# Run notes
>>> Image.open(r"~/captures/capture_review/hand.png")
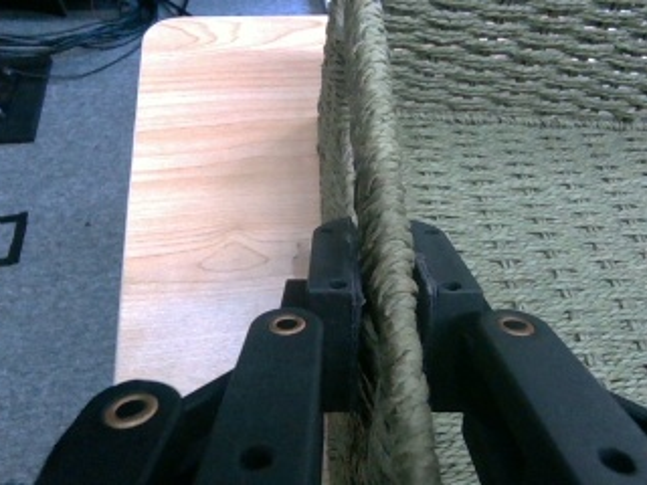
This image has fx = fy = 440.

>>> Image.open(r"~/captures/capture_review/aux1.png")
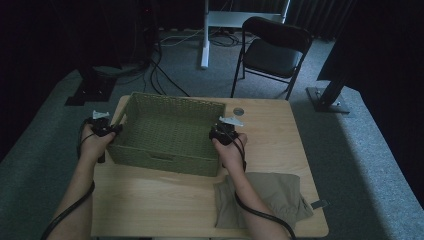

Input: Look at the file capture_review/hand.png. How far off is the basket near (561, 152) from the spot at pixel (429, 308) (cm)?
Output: About 21.4 cm.
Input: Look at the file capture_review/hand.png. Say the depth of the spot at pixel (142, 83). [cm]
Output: About 26.4 cm.
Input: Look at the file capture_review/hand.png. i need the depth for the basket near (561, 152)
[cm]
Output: About 24.5 cm.
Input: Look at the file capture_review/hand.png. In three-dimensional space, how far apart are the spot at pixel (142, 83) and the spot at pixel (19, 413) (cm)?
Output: About 70.5 cm.
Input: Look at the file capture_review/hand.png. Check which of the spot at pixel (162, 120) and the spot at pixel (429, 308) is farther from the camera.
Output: The spot at pixel (162, 120).
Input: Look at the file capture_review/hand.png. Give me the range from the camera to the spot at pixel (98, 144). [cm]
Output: About 103.0 cm.
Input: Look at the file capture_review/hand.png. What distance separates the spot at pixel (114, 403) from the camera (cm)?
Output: About 6.0 cm.
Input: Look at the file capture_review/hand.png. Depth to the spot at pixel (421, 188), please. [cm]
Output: About 22.2 cm.
